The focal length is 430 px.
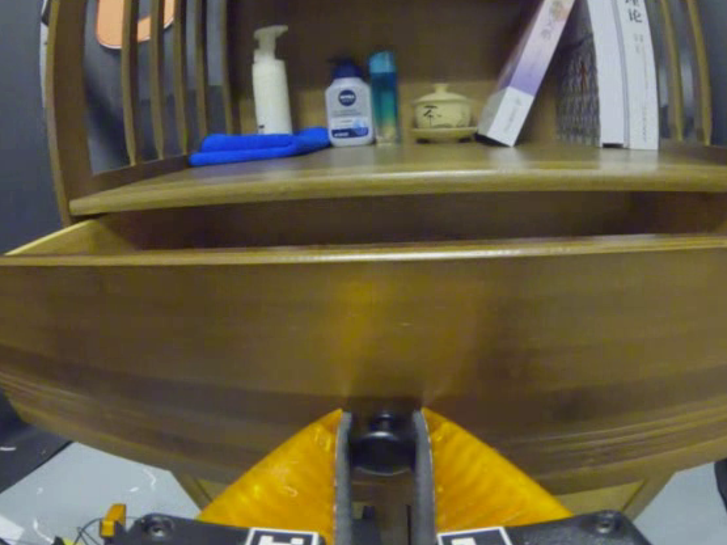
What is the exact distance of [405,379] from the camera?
14.1 centimetres

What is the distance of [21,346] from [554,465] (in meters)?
0.266

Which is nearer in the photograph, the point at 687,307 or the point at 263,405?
the point at 687,307

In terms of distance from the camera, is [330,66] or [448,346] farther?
[330,66]

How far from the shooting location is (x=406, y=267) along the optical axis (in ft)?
0.414

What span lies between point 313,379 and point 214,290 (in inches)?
1.94

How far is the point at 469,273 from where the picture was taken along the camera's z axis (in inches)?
4.89

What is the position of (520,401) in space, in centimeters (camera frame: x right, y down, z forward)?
(5.6, 5.3, 14.0)

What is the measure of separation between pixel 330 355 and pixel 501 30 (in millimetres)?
554

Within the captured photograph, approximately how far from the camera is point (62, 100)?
260 millimetres

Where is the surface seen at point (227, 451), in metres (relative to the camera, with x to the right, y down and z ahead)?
(-0.061, 0.091, 0.168)

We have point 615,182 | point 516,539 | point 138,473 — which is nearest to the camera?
point 516,539

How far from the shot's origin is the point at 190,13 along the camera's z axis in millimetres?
435

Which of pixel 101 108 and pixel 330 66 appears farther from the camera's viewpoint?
pixel 101 108

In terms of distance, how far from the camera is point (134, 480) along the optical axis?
0.726m

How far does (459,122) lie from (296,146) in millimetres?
193

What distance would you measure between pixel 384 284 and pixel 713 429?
17.4 centimetres

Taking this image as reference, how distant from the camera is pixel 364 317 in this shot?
0.440 feet

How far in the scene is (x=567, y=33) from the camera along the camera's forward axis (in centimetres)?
39.0

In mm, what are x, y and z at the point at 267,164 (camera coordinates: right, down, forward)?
(-90, -115, 382)

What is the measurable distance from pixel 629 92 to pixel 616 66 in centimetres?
3.4

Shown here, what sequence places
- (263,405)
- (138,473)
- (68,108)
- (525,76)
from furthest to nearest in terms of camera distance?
(138,473) → (525,76) → (68,108) → (263,405)

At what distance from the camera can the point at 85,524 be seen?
0.578m
